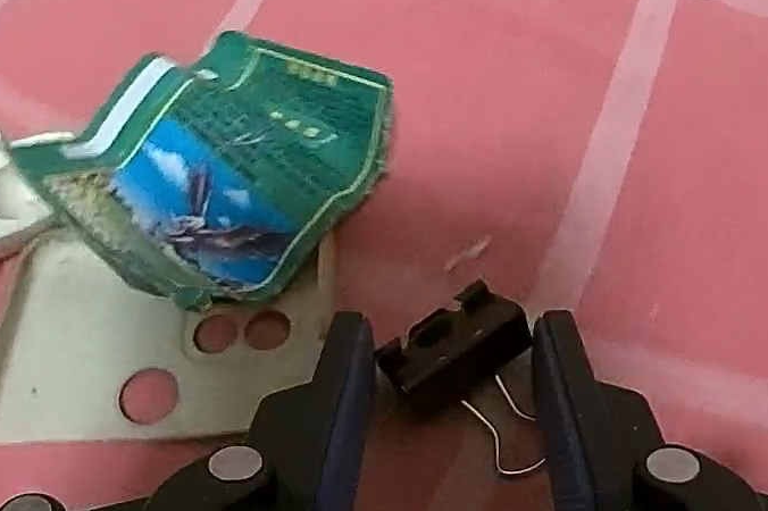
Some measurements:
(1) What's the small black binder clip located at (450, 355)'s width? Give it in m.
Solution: 0.015 meters
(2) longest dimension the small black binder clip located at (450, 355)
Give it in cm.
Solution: 2.6 centimeters
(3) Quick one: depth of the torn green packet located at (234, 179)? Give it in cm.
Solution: 14.0 centimeters
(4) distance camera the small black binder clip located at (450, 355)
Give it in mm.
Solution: 113 millimeters
